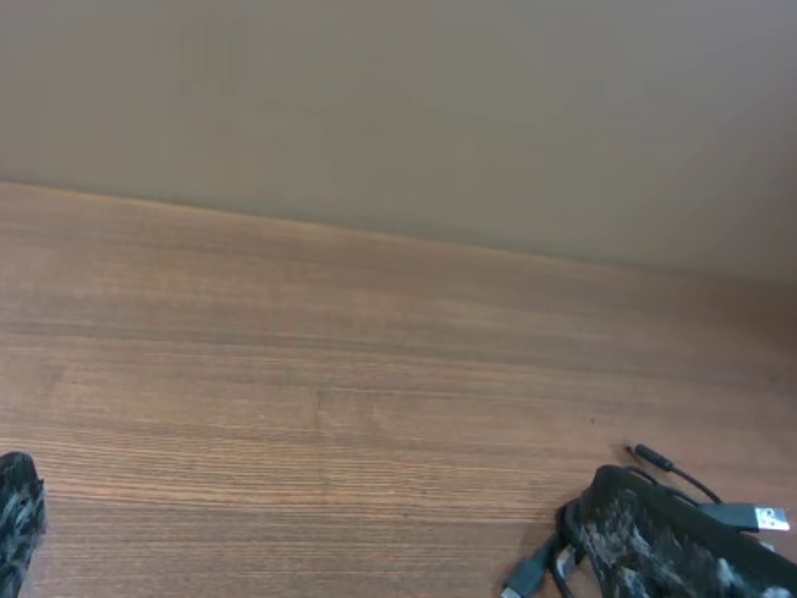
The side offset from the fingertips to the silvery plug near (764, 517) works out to 10 in to the right.
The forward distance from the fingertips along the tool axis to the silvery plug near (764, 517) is 6 in.
